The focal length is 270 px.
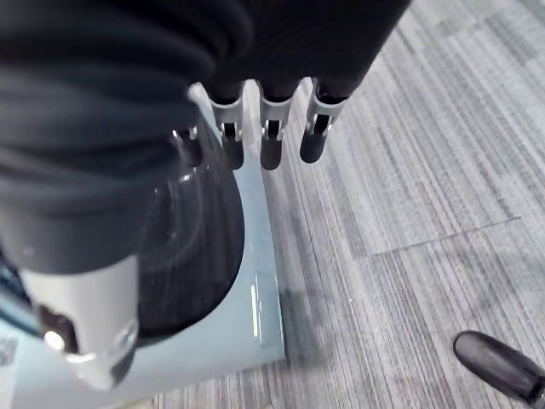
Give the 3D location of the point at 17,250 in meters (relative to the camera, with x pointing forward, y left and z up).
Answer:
(0.069, 0.064, -0.008)

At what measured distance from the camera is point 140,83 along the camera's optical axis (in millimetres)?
57

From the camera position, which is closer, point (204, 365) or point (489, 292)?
point (204, 365)

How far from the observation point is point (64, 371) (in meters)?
0.25

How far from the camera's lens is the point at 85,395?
0.26 m

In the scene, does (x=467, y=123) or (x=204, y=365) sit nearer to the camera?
(x=204, y=365)

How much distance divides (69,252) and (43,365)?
0.820ft

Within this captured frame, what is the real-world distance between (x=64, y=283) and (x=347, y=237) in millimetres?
541

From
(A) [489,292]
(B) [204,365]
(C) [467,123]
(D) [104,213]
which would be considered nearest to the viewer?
(D) [104,213]

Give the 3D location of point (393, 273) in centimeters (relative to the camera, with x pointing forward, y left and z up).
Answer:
(50.5, -24.0, -9.9)

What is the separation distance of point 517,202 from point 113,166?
0.59 metres

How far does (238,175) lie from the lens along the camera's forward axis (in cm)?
60.1

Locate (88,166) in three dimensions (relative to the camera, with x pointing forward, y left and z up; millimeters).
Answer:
(62, 41, 12)

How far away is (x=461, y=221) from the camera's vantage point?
47.6 centimetres

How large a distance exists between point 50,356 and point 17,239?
0.25 meters

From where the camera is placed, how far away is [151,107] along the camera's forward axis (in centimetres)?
6.1

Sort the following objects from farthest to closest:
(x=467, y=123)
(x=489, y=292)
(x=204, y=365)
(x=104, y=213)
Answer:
(x=467, y=123) → (x=489, y=292) → (x=204, y=365) → (x=104, y=213)

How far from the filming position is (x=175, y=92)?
0.06 meters

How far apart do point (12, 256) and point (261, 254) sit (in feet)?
1.65

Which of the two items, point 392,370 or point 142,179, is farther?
point 392,370

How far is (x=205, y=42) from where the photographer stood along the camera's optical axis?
0.194 ft

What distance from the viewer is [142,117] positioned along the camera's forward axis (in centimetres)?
6.1

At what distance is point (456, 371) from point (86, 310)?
54.6 centimetres
